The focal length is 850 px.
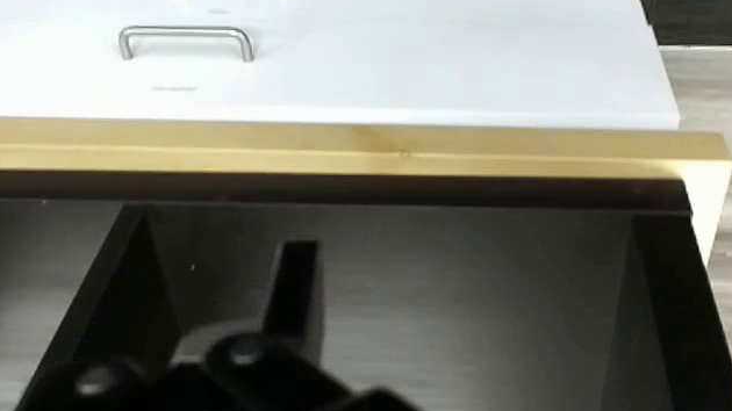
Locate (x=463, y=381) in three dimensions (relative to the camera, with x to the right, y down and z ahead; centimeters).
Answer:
(7.9, 14.3, 69.3)

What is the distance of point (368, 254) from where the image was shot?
2.022 ft

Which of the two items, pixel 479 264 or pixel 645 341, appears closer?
pixel 645 341

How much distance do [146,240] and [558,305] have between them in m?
0.304

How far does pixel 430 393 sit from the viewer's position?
2.323ft

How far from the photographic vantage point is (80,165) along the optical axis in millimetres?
636

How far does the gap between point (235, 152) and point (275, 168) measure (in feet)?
0.103

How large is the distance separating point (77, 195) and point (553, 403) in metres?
0.408

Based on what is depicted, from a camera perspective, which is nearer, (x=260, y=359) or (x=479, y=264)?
(x=260, y=359)

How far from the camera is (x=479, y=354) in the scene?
0.671m

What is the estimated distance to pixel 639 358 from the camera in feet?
1.793

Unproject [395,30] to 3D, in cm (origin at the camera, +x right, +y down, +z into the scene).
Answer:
(2.7, -15.5, 75.2)

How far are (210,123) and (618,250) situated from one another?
31.1cm

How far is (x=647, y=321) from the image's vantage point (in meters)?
0.526

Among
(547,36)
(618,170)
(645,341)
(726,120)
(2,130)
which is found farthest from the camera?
(726,120)

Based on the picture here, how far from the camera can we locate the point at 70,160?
2.084 feet

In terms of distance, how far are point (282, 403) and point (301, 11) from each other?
0.718 metres

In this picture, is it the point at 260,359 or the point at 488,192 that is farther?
the point at 488,192

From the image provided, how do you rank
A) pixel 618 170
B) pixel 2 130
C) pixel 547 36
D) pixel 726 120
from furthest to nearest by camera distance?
pixel 726 120, pixel 547 36, pixel 2 130, pixel 618 170

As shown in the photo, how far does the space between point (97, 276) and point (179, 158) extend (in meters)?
0.109

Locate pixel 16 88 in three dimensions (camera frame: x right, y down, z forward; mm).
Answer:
(-280, -94, 693)

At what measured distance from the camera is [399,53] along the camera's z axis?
72.0 cm

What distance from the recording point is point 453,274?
0.619m
